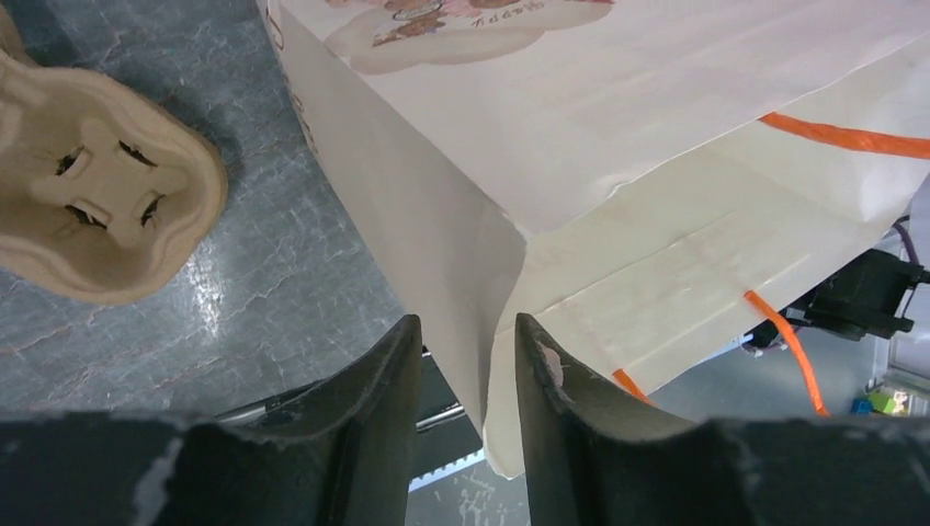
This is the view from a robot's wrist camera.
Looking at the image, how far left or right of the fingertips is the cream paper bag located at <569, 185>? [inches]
right: 1.0 in

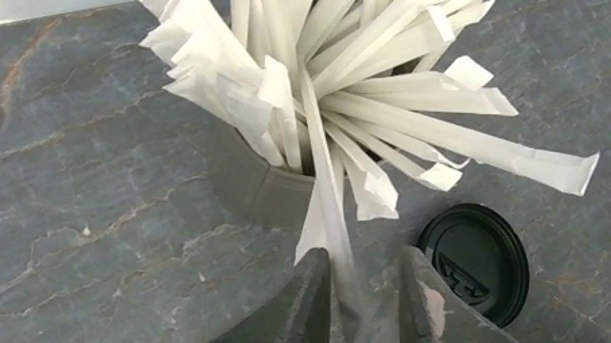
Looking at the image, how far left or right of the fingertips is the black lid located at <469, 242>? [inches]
right: 3.0 in

